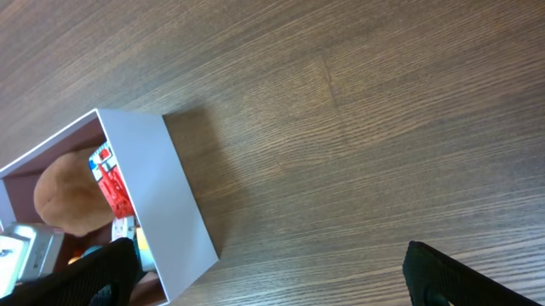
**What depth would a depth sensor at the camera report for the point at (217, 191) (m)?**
About 0.324 m

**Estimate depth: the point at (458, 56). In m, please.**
About 0.244 m

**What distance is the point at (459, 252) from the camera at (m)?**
About 0.251 m

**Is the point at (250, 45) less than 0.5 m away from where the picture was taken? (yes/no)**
Yes

